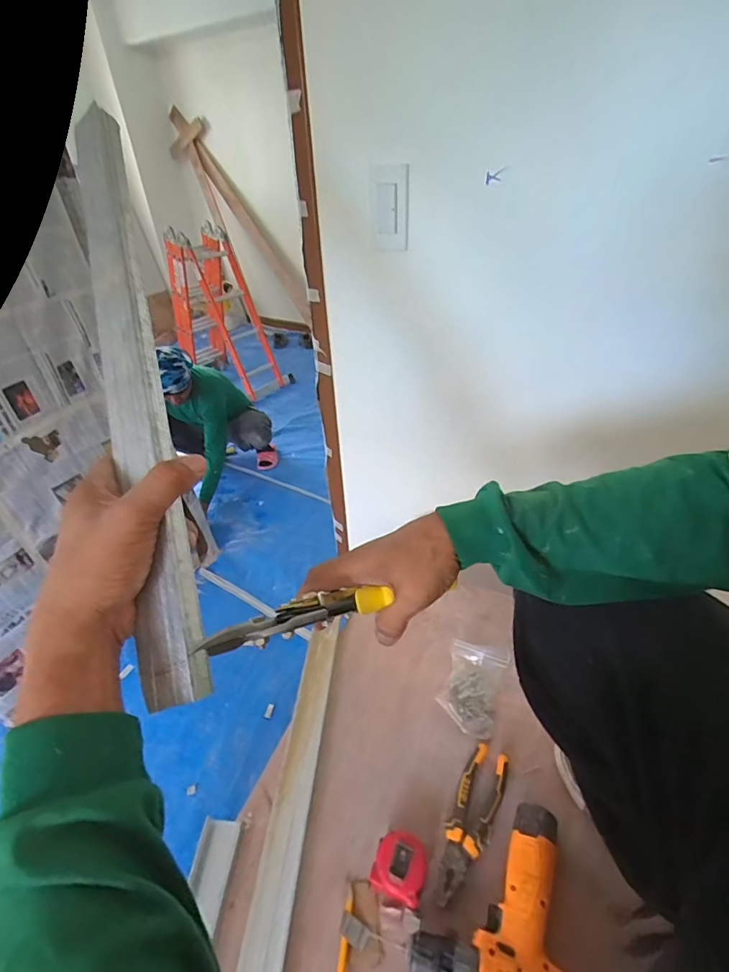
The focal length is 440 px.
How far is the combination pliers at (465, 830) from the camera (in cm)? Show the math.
Edges: (488, 747), (436, 904)
True size parallel to the image plane ~ 22.3 cm
Apparent size = sqrt((488 - 436)**2 + (904 - 747)**2) = 165 px
Distance from the camera = focal length * true size / apparent size = 440 * 22.3 / 165 = 59.5 cm
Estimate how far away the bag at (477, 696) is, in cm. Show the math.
Edges: (489, 646), (468, 736)
True size parallel to the image plane ~ 15.2 cm
Apparent size = sqrt((489 - 468)**2 + (736 - 646)**2) = 92 px
Distance from the camera = focal length * true size / apparent size = 440 * 15.2 / 92 = 72.7 cm
